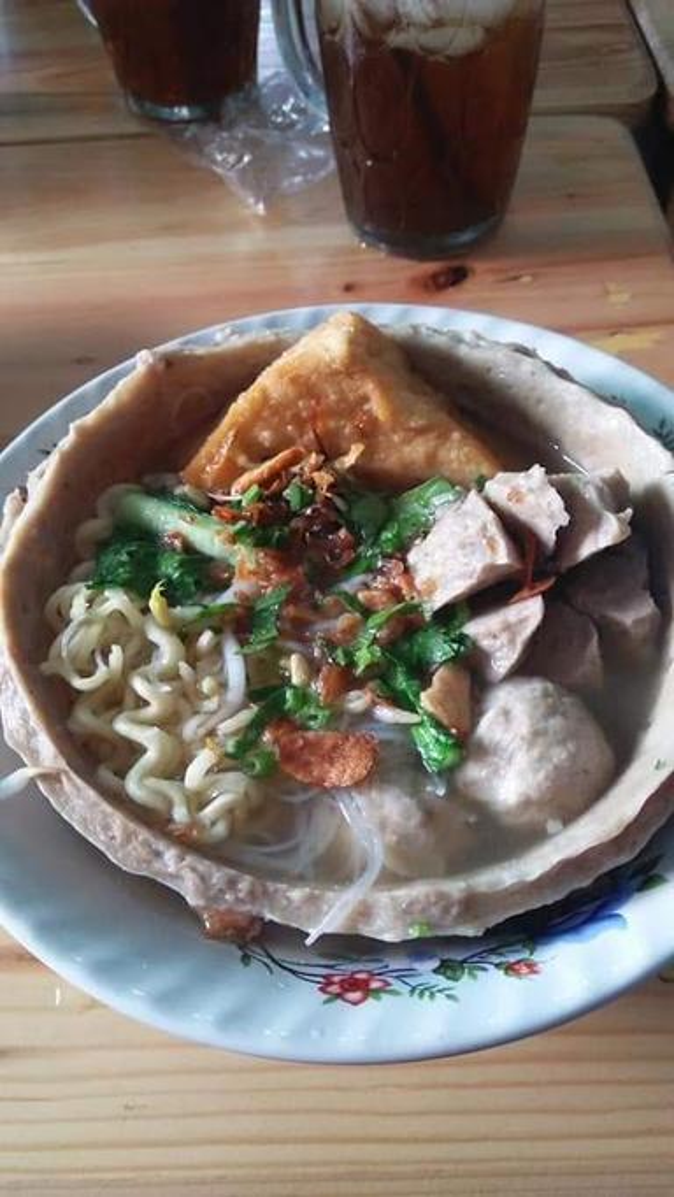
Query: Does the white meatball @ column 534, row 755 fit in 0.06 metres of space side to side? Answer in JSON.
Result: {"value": true}
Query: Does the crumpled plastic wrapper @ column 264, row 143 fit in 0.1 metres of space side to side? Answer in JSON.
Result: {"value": true}
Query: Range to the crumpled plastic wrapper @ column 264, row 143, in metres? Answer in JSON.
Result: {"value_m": 0.764}
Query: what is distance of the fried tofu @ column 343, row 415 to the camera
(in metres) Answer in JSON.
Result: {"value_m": 0.544}
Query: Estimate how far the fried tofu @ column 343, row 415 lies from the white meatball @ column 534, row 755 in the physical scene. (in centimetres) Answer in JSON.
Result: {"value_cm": 12.0}
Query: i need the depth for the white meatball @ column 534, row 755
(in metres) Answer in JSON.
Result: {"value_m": 0.483}
